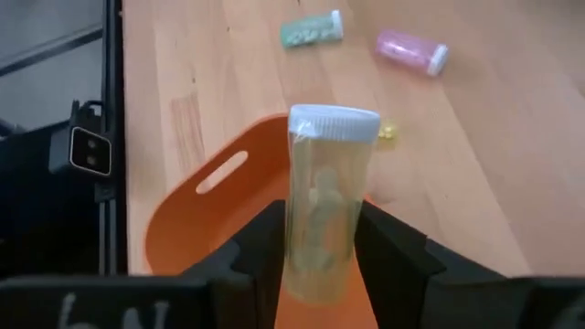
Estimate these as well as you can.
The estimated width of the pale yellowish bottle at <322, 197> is 2.4cm.
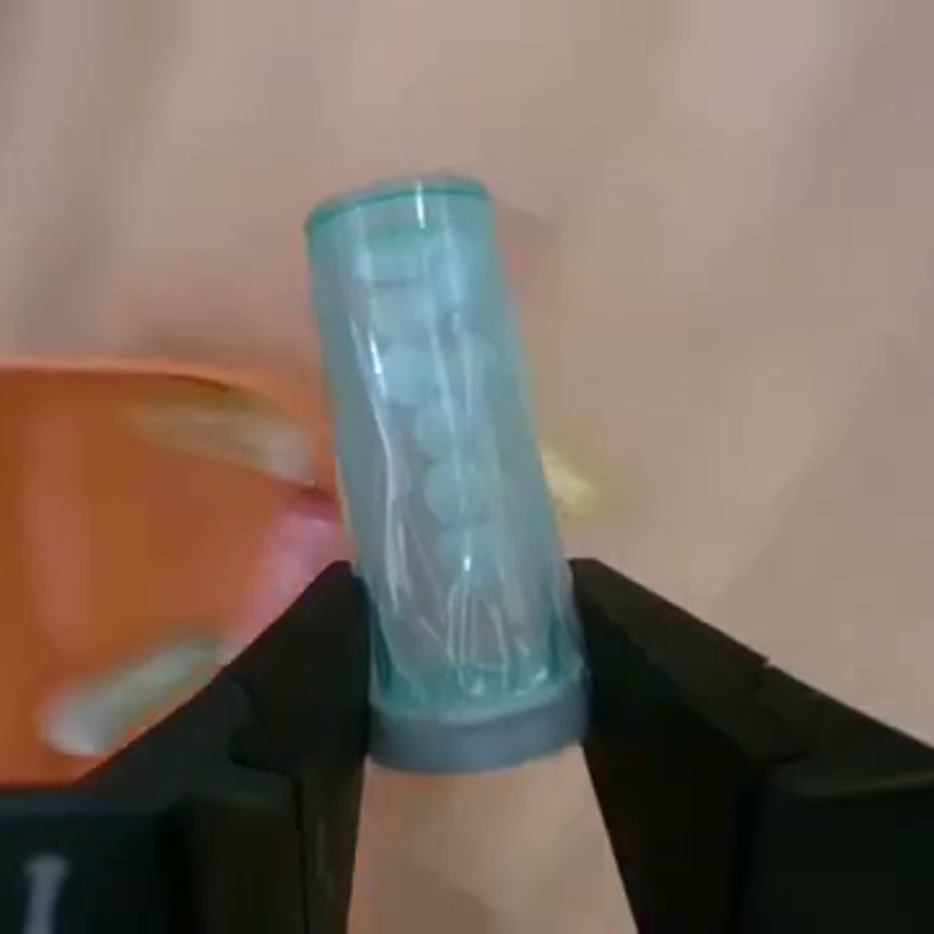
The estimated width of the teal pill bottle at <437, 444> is 2.3cm.
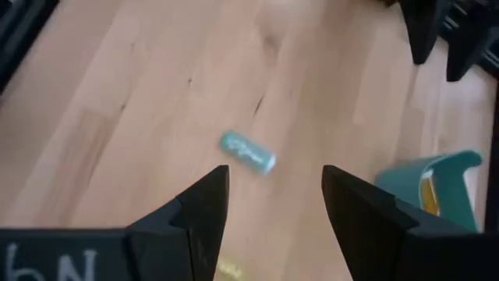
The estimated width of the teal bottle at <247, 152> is 2.7cm.
